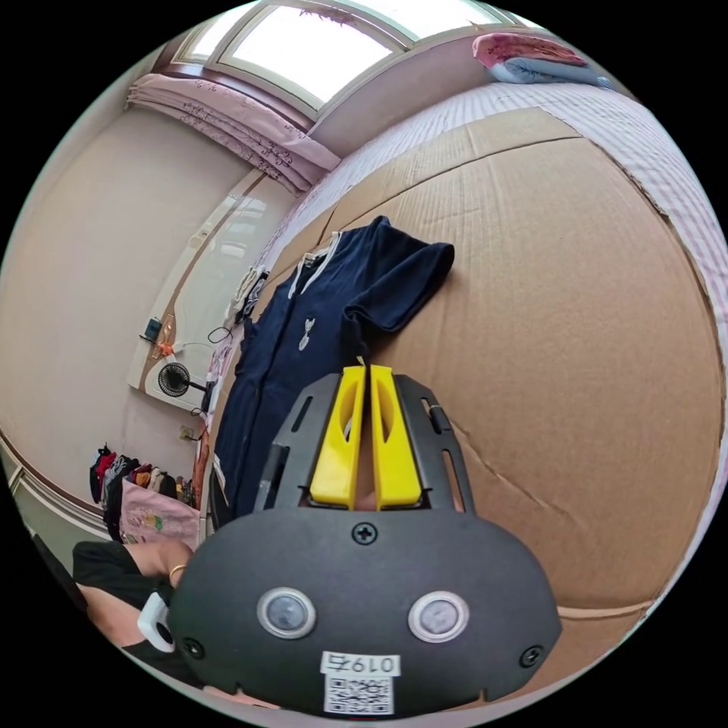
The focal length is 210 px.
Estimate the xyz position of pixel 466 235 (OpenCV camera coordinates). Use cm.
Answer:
(11.8, -15.4, 19.7)

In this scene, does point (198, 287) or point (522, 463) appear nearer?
point (522, 463)

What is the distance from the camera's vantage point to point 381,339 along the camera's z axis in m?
0.238

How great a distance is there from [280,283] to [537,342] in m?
0.833

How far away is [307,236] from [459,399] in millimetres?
875

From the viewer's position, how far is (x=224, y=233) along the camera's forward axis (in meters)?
1.389

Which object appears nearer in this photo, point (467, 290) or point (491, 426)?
point (491, 426)

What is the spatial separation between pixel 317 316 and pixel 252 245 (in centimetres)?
178.7

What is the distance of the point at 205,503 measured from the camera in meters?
1.022

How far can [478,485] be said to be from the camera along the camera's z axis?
11.9 cm

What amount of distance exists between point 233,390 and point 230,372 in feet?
0.854

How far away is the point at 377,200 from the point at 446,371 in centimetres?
46.7

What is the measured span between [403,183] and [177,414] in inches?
83.52

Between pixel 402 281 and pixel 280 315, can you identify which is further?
pixel 280 315

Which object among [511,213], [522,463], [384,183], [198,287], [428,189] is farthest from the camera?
[198,287]

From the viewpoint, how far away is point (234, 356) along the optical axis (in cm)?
90.9

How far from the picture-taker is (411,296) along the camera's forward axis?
0.219 meters

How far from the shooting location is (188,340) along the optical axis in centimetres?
125.4

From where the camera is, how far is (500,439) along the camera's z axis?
4.78 inches

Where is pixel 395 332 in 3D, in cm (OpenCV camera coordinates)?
(3.5, -4.2, 22.6)

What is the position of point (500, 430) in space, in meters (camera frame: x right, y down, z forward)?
(0.093, 0.040, 0.123)

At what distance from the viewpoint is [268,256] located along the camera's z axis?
1375 millimetres

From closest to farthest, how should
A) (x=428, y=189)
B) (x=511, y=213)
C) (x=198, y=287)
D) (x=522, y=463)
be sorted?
1. (x=522, y=463)
2. (x=511, y=213)
3. (x=428, y=189)
4. (x=198, y=287)
